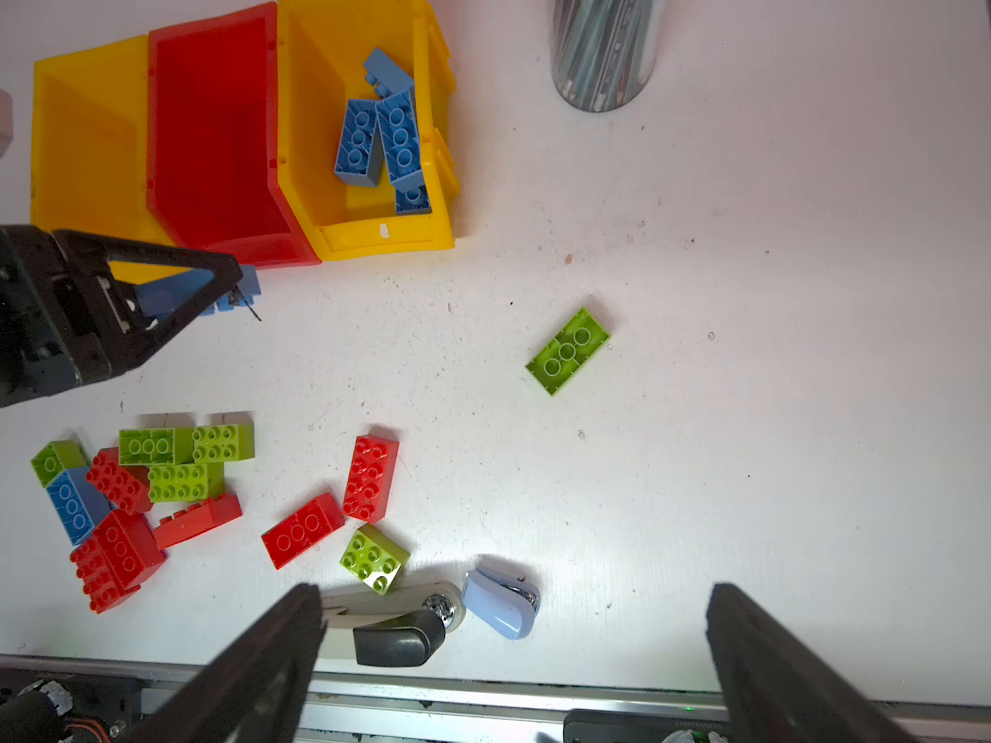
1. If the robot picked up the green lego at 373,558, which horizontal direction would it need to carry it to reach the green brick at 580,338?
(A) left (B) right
B
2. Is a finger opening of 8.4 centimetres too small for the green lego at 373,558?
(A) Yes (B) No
B
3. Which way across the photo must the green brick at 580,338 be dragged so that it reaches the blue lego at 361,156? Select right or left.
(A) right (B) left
B
